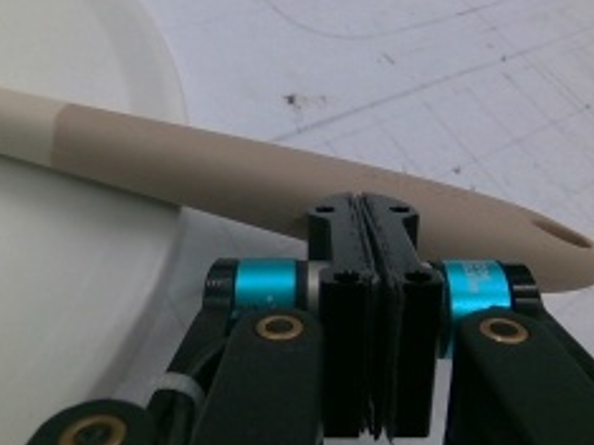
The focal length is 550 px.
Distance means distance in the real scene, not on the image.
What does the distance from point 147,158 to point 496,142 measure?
114mm

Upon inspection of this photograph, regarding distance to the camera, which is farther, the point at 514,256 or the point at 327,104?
the point at 327,104

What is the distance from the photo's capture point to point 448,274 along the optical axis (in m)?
0.083

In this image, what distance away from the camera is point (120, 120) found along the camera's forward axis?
10.8cm

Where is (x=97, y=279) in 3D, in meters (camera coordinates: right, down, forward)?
(-0.040, 0.011, 0.110)

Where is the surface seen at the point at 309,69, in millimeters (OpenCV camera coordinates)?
(4, -48, 172)

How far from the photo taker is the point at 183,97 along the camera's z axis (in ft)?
0.460

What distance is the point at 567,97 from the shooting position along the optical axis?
0.632 ft

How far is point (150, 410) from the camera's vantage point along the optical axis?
0.204 feet

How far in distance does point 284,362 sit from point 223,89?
0.367 feet

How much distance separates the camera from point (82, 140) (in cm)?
11.6

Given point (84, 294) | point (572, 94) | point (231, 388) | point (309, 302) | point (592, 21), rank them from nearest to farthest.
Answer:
point (231, 388), point (309, 302), point (84, 294), point (572, 94), point (592, 21)

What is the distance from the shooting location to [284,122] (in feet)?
0.518

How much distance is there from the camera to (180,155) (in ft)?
0.322

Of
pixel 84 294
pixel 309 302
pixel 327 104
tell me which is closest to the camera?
pixel 309 302

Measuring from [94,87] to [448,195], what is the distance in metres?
0.090

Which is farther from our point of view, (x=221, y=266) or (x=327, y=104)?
(x=327, y=104)

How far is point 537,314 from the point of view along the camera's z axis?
80 millimetres

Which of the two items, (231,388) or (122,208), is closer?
(231,388)

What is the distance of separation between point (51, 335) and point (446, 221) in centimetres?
7.6

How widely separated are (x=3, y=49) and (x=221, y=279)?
9.6 centimetres

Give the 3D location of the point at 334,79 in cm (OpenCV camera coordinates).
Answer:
(1.2, -4.5, 17.2)
